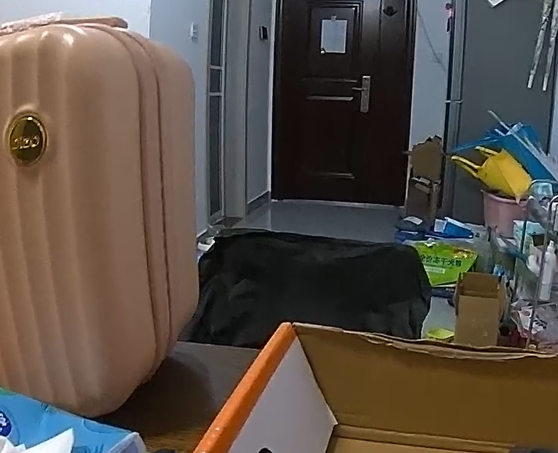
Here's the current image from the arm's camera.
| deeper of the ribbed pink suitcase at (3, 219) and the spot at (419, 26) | The spot at (419, 26) |
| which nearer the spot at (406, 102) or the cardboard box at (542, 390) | The cardboard box at (542, 390) |
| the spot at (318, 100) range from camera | 4.5 m |
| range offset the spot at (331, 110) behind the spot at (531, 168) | 2.3 m |
